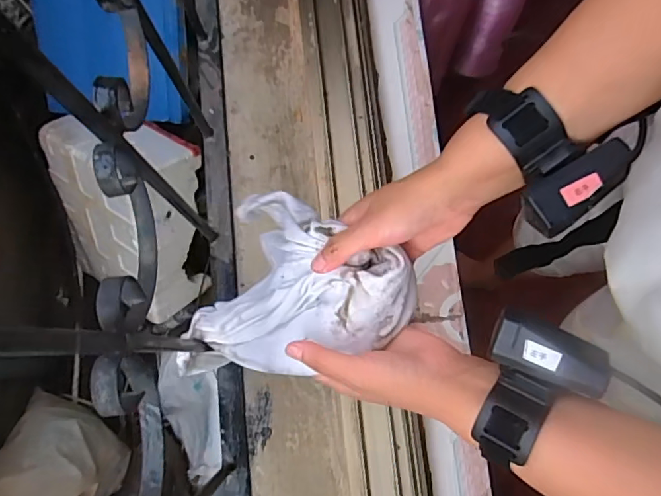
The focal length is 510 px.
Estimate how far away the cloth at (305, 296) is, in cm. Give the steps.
Endpoints: (195, 312), (415, 312)
True span ≈ 18.1 cm
Span in pixels = 415 − 195 = 220 px
Depth = focal length × true span / span in pixels = 510 × 18.1 / 220 = 42.0 cm
